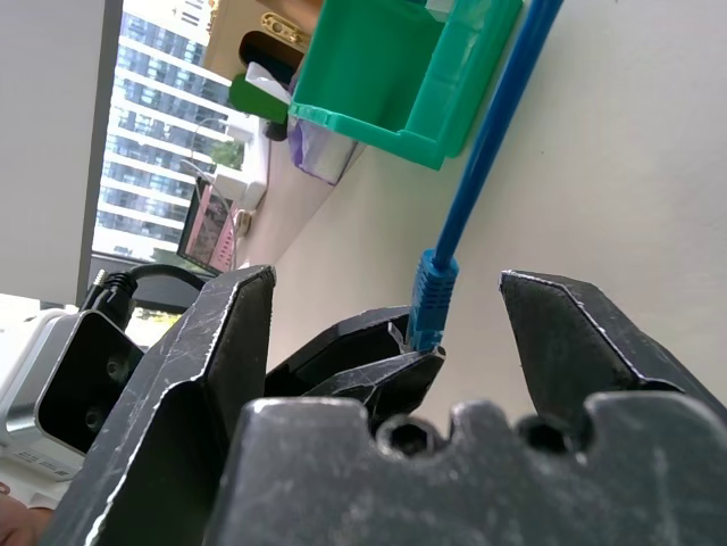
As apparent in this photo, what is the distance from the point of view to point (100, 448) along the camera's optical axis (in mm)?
59

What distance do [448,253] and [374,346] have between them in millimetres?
48

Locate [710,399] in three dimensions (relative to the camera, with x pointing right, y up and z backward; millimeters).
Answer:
(48, -18, -61)

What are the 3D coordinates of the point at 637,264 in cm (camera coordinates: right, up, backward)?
(10.2, 0.3, -16.2)

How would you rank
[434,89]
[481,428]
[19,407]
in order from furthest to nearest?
[434,89] → [19,407] → [481,428]

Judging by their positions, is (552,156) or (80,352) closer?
(80,352)

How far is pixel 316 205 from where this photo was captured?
1.586 feet

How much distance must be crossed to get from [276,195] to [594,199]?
505 mm

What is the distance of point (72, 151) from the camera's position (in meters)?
0.913

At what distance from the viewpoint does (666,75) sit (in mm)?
166

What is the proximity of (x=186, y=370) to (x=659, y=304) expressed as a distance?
156mm

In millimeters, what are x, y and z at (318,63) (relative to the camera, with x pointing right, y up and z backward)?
(-33, 167, -353)

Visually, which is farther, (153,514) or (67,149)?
(67,149)

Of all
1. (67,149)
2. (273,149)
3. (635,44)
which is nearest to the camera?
(635,44)

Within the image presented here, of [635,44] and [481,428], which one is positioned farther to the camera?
[635,44]

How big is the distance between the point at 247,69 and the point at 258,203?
289mm

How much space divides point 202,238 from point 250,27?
668mm

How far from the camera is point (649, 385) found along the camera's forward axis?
0.061 metres

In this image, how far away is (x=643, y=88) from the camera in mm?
173

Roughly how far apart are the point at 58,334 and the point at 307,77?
11.21 inches

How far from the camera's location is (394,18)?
1.135ft

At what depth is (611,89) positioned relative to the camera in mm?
186

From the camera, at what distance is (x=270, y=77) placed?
0.454 metres
